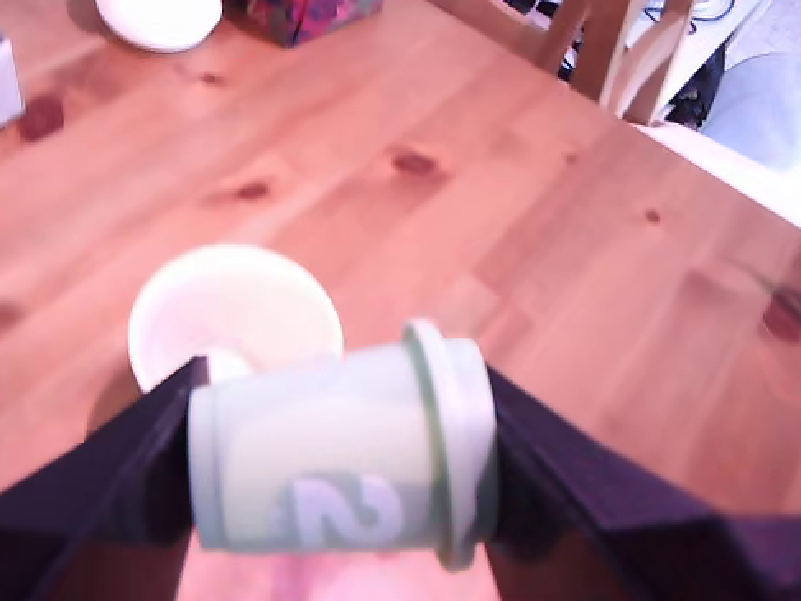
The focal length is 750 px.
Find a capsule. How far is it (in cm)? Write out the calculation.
Location: (342, 468)
Endpoints: (188, 444), (494, 444)
Apparent size = 494 - 188 = 306 px
Physical size: about 4.2 cm
Distance from the camera = focal length * physical size / apparent size = 750 * 4.2 / 306 = 10.3 cm
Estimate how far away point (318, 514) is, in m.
0.10
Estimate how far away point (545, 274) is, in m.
0.43
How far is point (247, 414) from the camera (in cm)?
10.4
